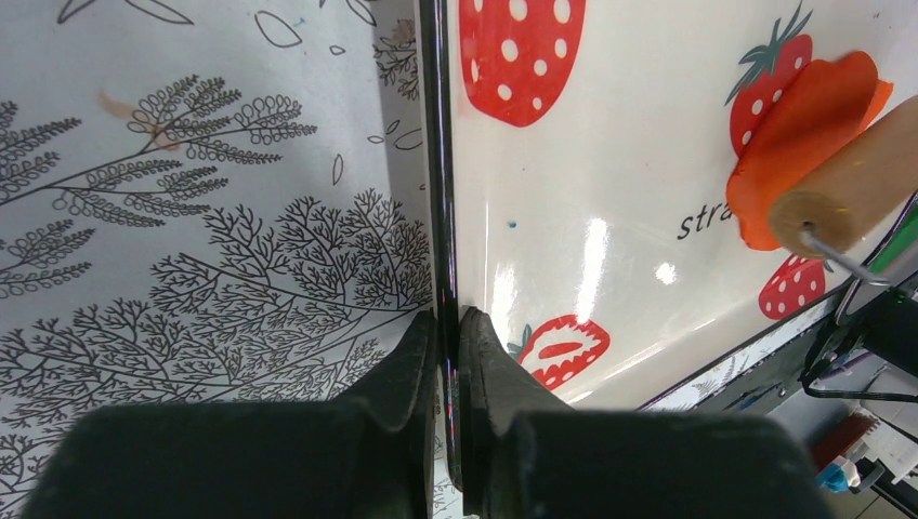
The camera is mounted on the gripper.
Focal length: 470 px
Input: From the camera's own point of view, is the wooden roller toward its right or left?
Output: right
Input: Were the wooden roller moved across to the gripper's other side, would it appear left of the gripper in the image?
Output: yes
